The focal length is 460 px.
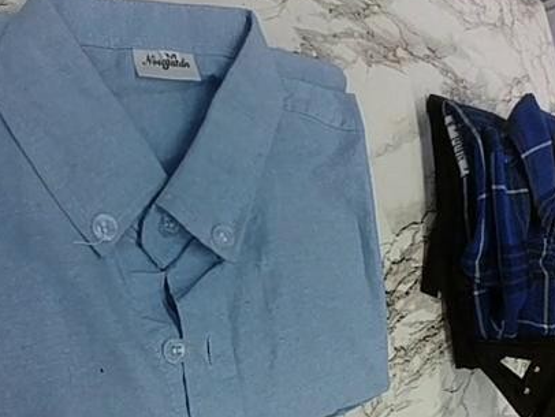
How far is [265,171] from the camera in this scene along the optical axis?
249 mm

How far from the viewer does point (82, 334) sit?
173 millimetres

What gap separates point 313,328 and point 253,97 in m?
0.129

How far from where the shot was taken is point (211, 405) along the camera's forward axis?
20.1 centimetres

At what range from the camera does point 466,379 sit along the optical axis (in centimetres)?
38.5

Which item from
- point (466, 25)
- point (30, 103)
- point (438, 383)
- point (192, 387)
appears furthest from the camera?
point (466, 25)

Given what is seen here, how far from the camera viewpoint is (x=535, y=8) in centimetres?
63.8

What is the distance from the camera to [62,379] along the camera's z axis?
166 mm

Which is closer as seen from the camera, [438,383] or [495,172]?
[495,172]

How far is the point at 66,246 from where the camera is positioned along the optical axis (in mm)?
175

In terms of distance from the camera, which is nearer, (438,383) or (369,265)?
(369,265)

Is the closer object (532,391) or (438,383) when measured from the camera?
(532,391)

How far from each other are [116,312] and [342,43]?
0.255m

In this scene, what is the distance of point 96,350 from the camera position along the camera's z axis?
0.175 metres

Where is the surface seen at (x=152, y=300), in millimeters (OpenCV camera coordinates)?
(-57, 42, 203)

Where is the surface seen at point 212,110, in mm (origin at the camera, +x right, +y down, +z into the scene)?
(-31, -47, 214)

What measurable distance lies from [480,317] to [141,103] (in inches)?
11.68

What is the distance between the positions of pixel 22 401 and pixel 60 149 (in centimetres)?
10.4

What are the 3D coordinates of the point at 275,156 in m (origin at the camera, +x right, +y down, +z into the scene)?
(-0.001, -0.029, 0.255)

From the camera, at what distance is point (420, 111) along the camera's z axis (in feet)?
1.251

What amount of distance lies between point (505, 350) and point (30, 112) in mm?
365

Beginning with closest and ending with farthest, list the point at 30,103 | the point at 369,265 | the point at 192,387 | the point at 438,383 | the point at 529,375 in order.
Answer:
1. the point at 30,103
2. the point at 192,387
3. the point at 369,265
4. the point at 529,375
5. the point at 438,383

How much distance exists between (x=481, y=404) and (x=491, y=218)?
0.204m
